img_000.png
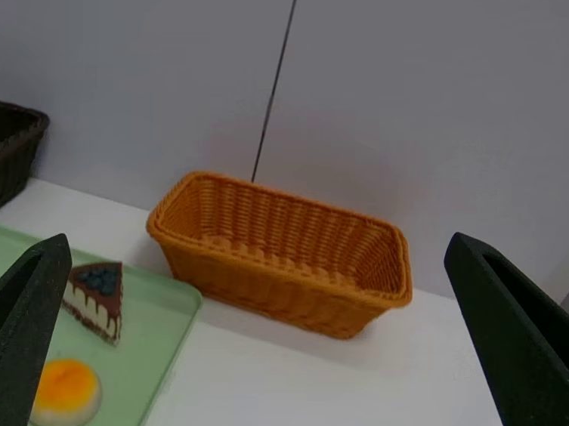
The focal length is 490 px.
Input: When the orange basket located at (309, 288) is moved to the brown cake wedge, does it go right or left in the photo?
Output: Left.
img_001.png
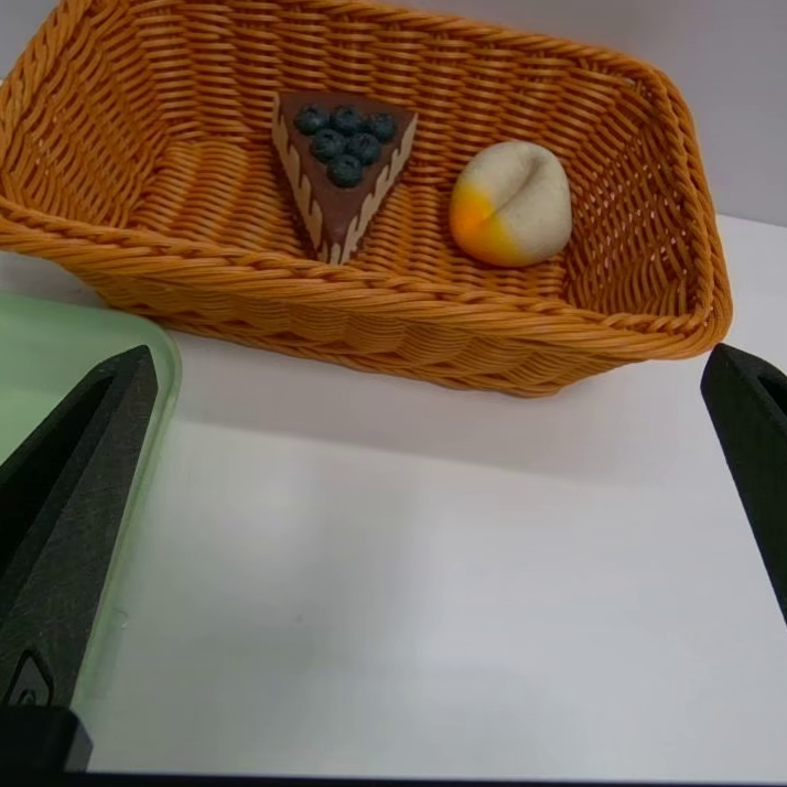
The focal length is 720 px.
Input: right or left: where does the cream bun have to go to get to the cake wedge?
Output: Left.
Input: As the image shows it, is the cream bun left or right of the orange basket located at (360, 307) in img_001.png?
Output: Right.
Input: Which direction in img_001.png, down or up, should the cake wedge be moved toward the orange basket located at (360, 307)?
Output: Down.
